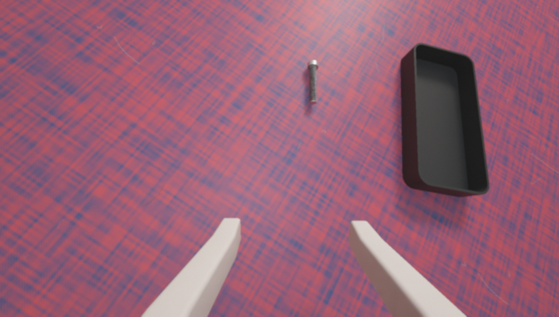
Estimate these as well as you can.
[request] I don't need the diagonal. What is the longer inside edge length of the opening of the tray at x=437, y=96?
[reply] 126mm
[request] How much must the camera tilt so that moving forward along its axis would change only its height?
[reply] 19°
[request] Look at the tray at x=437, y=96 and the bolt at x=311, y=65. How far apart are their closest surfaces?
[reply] 79mm
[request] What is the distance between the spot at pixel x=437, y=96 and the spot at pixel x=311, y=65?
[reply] 123mm
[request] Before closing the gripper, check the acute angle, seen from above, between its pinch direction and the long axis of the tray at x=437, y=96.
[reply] 83°
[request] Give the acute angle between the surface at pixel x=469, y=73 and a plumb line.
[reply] 0°
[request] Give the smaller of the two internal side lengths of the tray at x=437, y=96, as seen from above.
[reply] 58mm
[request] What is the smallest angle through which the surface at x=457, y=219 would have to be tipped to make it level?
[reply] 0°
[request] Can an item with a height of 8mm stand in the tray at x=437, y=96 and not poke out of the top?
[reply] Yep
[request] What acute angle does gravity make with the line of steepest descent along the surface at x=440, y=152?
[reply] 90°
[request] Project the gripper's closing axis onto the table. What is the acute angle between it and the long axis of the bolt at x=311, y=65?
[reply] 89°
